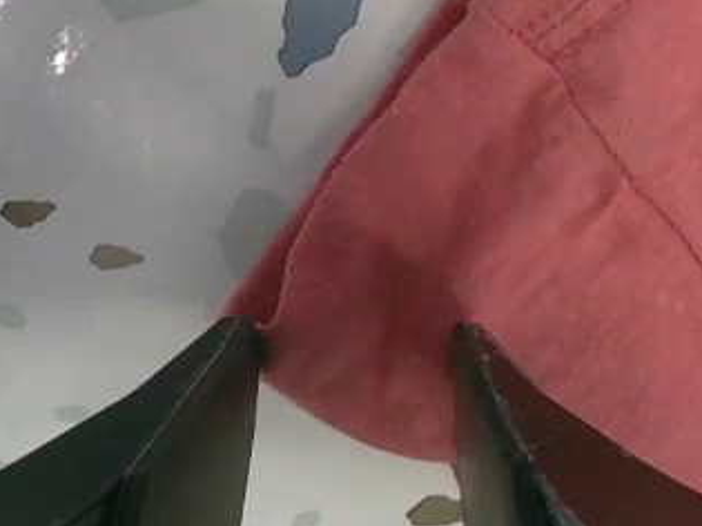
Estimate the camera's range to the surface at x=417, y=279. Give it in centimeters. Reply in plain English.
The depth is 15.6cm.
Tell me the distance between the camera and the surface at x=139, y=446. Give it in centimeters. Reply in plain English.
I'd say 9.4cm.
Which is closest to the camera between the surface at x=507, y=134 and the surface at x=14, y=498? Reply in plain English.
Looks like the surface at x=14, y=498.
Depth of the surface at x=3, y=513 from the viewer, in centimeters? Reply in plain English.
7.6cm from the camera.
